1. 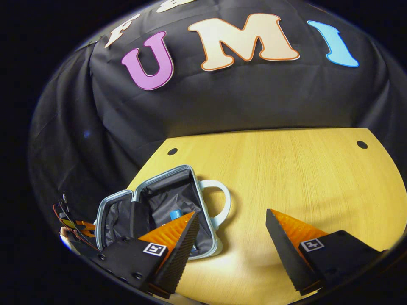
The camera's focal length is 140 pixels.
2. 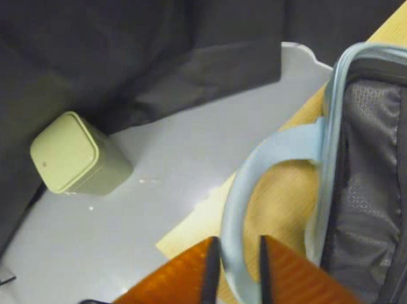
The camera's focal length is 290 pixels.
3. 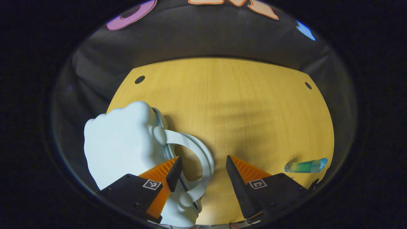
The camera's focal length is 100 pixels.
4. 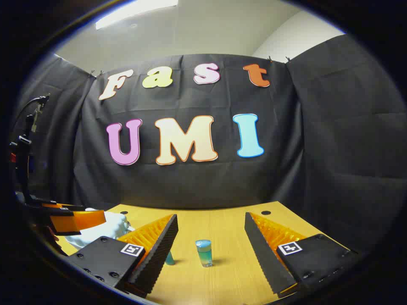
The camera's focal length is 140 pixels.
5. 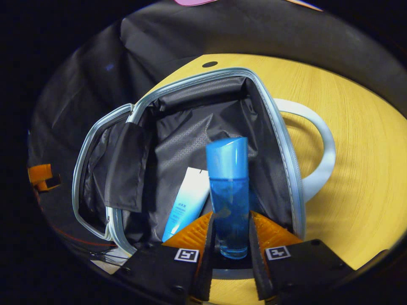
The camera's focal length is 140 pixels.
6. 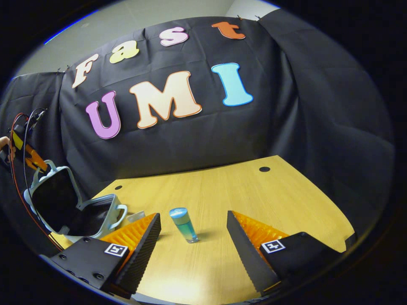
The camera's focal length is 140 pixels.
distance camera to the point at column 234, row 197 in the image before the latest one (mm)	102
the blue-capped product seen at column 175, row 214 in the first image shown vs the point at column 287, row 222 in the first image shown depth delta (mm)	254
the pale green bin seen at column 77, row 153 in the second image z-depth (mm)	918
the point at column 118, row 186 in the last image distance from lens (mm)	735
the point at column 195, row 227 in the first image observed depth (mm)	129
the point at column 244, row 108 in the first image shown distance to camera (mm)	527
